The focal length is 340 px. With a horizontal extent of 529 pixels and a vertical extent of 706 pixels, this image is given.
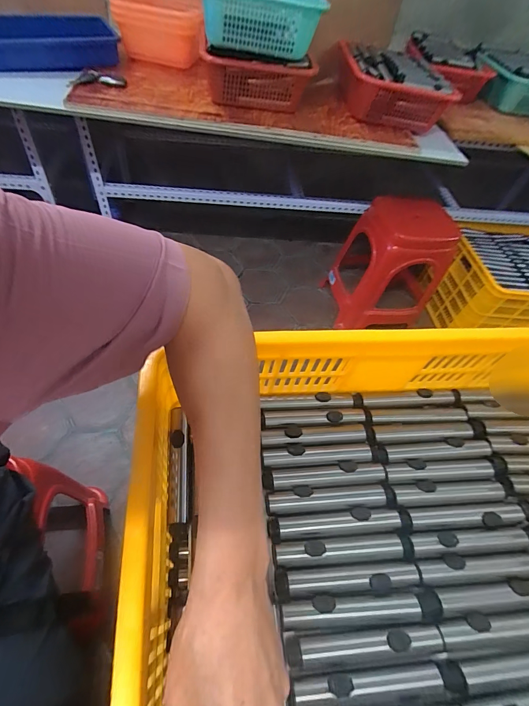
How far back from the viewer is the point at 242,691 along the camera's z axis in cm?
19.5

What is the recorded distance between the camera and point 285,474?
1.352 feet

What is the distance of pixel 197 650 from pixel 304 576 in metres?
0.181

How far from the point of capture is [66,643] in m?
0.384

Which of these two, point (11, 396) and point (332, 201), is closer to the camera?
point (11, 396)

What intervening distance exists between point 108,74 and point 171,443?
37.46 inches

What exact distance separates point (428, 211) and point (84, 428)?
1.365 meters

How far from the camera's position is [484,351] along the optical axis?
45.8 cm

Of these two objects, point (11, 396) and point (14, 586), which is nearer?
point (11, 396)

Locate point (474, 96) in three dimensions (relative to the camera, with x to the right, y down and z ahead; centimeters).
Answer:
(68.8, -84.6, 122.9)

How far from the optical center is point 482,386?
0.534 meters

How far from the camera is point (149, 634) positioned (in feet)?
0.809

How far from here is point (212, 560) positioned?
0.212 meters

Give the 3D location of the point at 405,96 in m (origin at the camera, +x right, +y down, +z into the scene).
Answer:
(0.362, -0.668, 0.956)

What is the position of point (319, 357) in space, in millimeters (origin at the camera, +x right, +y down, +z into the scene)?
(65, 9, 419)

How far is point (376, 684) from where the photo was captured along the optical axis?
1.007 ft

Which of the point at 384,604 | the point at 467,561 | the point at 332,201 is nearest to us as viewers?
the point at 384,604

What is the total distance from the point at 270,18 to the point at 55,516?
4.199 feet

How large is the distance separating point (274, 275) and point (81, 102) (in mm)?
892

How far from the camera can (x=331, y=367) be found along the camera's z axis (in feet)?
1.451

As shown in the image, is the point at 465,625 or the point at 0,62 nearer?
the point at 465,625

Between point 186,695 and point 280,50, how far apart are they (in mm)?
1118

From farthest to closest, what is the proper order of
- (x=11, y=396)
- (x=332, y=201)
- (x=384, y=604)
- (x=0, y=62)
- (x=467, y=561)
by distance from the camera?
(x=332, y=201) → (x=0, y=62) → (x=467, y=561) → (x=384, y=604) → (x=11, y=396)
